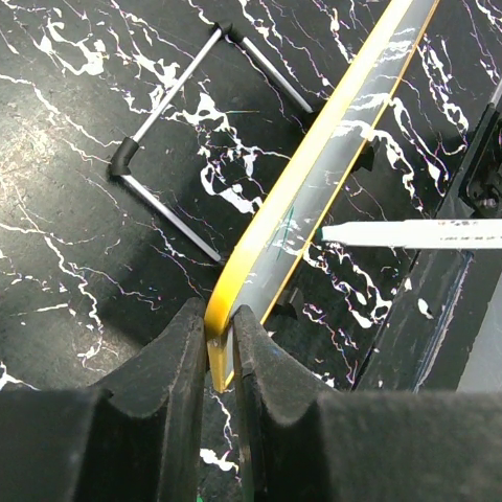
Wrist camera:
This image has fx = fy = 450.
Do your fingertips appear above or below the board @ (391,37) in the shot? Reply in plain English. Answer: The fingertips appear below the board @ (391,37) in the shot.
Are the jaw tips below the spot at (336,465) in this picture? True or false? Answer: False.
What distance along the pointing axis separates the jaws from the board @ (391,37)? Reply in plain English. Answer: Looks like 2.3 inches.
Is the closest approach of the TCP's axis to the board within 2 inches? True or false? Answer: False
